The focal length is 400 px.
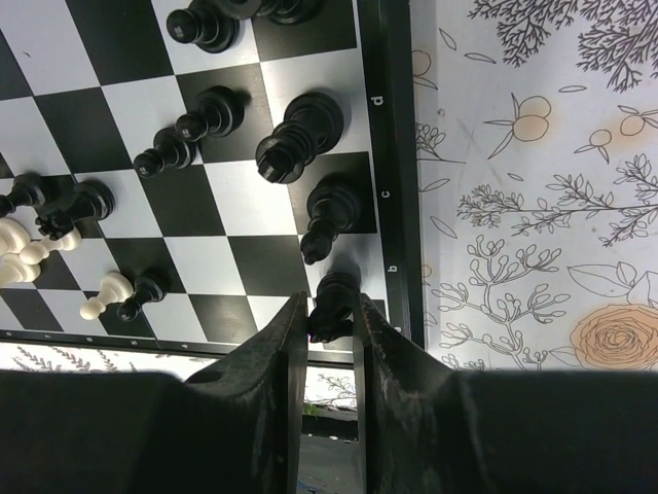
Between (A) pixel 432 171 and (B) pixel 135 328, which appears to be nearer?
(A) pixel 432 171

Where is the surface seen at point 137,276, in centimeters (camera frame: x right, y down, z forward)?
(-9.5, 1.2, 19.4)

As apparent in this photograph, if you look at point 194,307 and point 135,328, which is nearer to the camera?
point 194,307

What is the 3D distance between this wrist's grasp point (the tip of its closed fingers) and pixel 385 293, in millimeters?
29

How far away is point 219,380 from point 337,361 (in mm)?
129

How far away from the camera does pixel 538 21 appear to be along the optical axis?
4.70 inches

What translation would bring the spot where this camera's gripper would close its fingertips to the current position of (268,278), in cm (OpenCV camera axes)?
(-2.6, -0.8, 2.7)

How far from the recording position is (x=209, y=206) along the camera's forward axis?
0.162 meters

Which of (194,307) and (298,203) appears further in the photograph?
(194,307)

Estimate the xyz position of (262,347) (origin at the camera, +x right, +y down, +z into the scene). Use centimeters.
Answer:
(-1.7, 2.2, 9.4)

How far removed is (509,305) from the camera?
175 mm

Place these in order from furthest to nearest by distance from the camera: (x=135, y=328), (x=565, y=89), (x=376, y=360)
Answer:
(x=135, y=328) → (x=565, y=89) → (x=376, y=360)

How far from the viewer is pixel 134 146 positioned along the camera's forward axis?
0.155 meters

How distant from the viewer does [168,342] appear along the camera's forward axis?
0.712 feet

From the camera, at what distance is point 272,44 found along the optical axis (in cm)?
12.4

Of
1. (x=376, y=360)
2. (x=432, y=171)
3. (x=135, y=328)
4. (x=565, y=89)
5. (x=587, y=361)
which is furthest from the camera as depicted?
(x=135, y=328)

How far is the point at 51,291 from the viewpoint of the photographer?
0.217m

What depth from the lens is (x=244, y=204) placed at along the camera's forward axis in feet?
0.517

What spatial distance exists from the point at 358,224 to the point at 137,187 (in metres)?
0.093

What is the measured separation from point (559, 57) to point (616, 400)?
125 mm

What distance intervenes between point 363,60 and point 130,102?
0.284ft

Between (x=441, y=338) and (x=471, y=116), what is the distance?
0.104 metres

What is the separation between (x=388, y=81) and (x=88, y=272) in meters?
0.172

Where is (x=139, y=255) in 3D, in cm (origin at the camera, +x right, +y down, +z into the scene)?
(-9.0, 0.2, 18.6)

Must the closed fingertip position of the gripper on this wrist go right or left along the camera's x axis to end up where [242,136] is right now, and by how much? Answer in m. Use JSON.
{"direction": "left", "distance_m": 0.030}

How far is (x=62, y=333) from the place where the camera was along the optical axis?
23.7cm

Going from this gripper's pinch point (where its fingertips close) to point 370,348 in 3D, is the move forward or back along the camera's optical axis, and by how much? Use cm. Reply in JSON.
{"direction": "back", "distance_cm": 5.3}
